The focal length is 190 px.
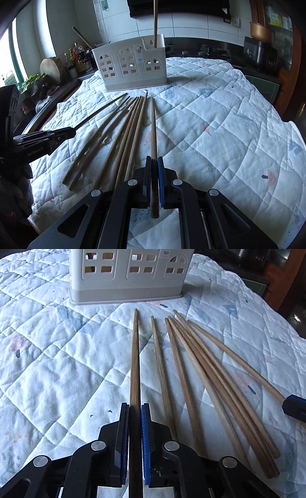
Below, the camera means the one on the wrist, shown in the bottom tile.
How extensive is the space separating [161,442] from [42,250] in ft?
1.90

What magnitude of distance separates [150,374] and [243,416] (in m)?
0.11

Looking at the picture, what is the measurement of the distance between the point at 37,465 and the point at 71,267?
235 millimetres

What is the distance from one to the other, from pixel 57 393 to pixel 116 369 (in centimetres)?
6.1

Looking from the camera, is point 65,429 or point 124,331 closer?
point 65,429

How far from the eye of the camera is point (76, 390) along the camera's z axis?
15.7 cm

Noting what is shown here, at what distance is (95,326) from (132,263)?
3.97 inches

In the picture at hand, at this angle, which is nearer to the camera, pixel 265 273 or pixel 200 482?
pixel 200 482

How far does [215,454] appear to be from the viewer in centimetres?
14.7

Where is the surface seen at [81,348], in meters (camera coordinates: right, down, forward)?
(-0.076, -0.026, 0.188)

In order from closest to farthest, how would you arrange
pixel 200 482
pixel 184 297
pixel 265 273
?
pixel 200 482 → pixel 184 297 → pixel 265 273

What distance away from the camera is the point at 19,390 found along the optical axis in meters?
0.14

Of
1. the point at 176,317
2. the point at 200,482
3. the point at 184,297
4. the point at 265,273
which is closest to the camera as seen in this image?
the point at 200,482

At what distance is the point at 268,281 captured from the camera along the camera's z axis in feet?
2.90

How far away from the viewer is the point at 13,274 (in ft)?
0.90

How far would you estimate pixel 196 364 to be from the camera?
0.672ft

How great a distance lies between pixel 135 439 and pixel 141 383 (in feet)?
0.25

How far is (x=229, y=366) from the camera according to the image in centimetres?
22.4

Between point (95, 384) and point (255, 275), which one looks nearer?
point (95, 384)

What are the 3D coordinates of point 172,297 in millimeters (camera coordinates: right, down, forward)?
(36, -129, 303)

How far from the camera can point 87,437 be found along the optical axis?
0.13m

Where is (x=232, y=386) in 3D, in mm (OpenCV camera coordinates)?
(88, 15, 195)

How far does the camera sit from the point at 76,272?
20.3 centimetres
